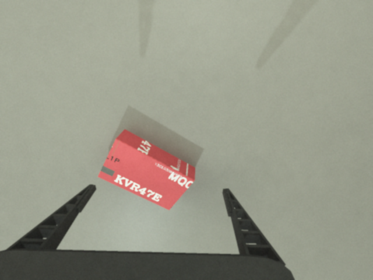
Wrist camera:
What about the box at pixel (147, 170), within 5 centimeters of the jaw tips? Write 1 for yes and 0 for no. 0
